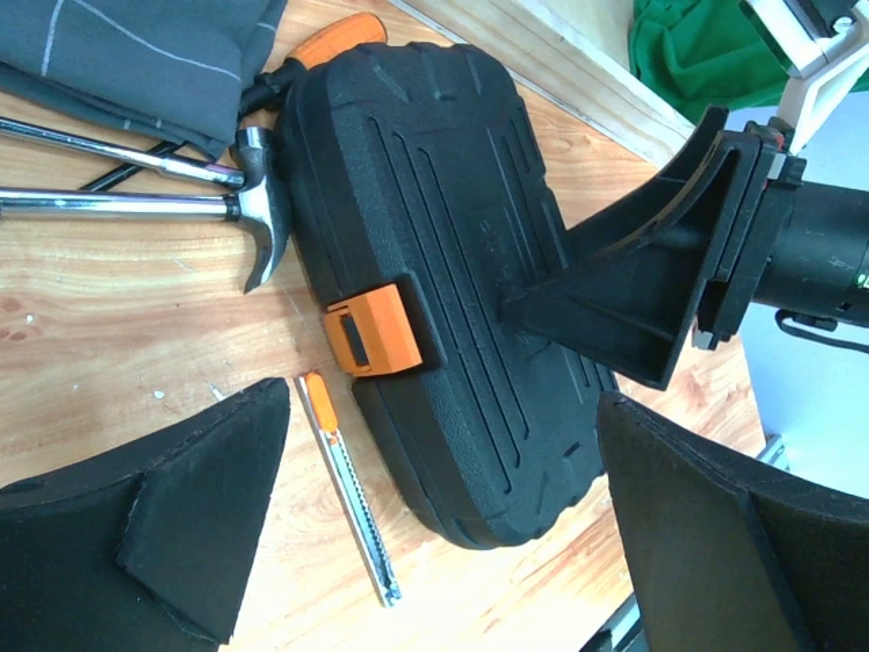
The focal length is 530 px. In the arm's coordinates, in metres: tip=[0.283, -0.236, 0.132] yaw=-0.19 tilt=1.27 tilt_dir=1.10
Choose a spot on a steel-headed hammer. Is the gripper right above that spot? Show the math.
Steel-headed hammer: pixel (260, 219)
Spot straight below the gripper: (264, 425)
Gap right in the image ~ -0.021 m
Gap up in the image ~ 0.088 m
Image right, in the arm's axes = (cos(yaw), sin(yaw)) = (cos(-0.19), sin(-0.19)) = (0.982, -0.189)
Image up, in the arm's axes = (-sin(yaw), cos(yaw)) = (0.189, 0.982)
Move = gap right * image right + gap up * image up = -0.021 * (0.982, -0.189) + 0.088 * (0.189, 0.982) = (-0.004, 0.090) m
Goal = tip + move = (0.283, -0.236) + (-0.004, 0.090) = (0.279, -0.146) m
Distance to move = sqrt((-0.004)**2 + 0.090**2) = 0.090 m
Lined up (within 0.02 m)? 0.090 >= 0.02, so no
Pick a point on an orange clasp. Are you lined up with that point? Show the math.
Orange clasp: pixel (374, 333)
Spot straight below the gripper: (264, 425)
Gap right in the image ~ 0.020 m
Gap up in the image ~ 0.037 m
Image right, in the arm's axes = (cos(yaw), sin(yaw)) = (cos(-0.19), sin(-0.19)) = (0.982, -0.189)
Image up, in the arm's axes = (-sin(yaw), cos(yaw)) = (0.189, 0.982)
Move = gap right * image right + gap up * image up = 0.020 * (0.982, -0.189) + 0.037 * (0.189, 0.982) = (0.027, 0.033) m
Goal = tip + move = (0.283, -0.236) + (0.027, 0.033) = (0.310, -0.203) m
Distance to move = sqrt(0.027**2 + 0.033**2) = 0.043 m
Lined up (within 0.02 m)? 0.043 >= 0.02, so no
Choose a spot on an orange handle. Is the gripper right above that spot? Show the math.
Orange handle: pixel (333, 41)
Spot straight below the gripper: (264, 425)
Gap right in the image ~ -0.001 m
Gap up in the image ~ 0.191 m
Image right, in the arm's axes = (cos(yaw), sin(yaw)) = (cos(-0.19), sin(-0.19)) = (0.982, -0.189)
Image up, in the arm's axes = (-sin(yaw), cos(yaw)) = (0.189, 0.982)
Move = gap right * image right + gap up * image up = -0.001 * (0.982, -0.189) + 0.191 * (0.189, 0.982) = (0.035, 0.188) m
Goal = tip + move = (0.283, -0.236) + (0.035, 0.188) = (0.318, -0.048) m
Distance to move = sqrt(0.035**2 + 0.188**2) = 0.191 m
Lined up (within 0.02 m)? 0.191 >= 0.02, so no
